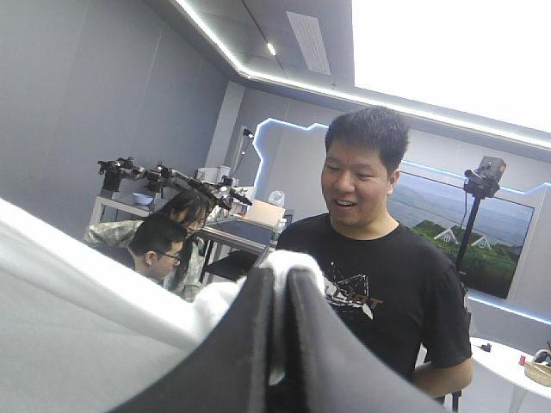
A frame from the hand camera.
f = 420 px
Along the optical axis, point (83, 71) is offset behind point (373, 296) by 2.34m.
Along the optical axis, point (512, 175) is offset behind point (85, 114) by 1.07m.
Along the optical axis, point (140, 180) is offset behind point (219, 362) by 3.25m.
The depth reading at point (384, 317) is 0.87m.
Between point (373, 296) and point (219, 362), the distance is 0.86m.
